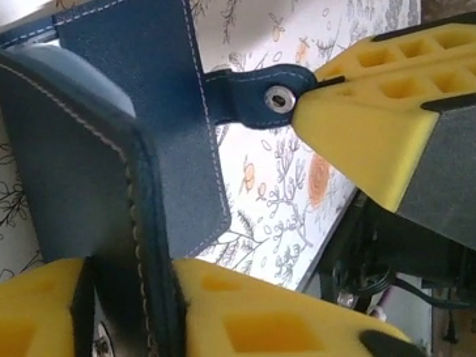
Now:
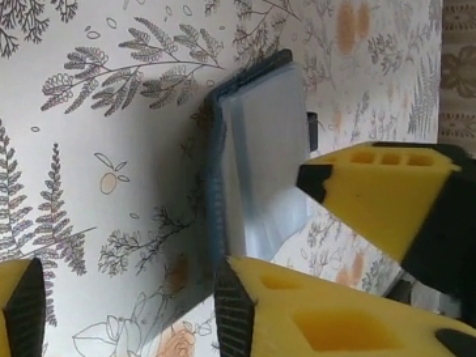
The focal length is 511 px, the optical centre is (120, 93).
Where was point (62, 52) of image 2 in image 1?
out of view
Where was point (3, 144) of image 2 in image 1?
out of view
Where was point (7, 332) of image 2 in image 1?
on the gripper
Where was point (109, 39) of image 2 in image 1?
out of view
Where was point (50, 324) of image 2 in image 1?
out of view
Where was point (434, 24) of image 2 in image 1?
out of view
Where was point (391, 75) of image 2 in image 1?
out of view
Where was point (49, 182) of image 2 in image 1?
out of view
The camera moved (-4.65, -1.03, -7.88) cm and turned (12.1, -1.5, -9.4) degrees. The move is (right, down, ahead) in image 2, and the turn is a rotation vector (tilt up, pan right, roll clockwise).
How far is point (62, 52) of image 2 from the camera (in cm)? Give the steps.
Same point in image 1: out of view, so can't triangulate
Estimated depth ≈ 16.7 cm
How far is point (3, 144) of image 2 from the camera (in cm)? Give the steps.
Same point in image 1: out of view, so can't triangulate
Estimated depth ≈ 15.2 cm
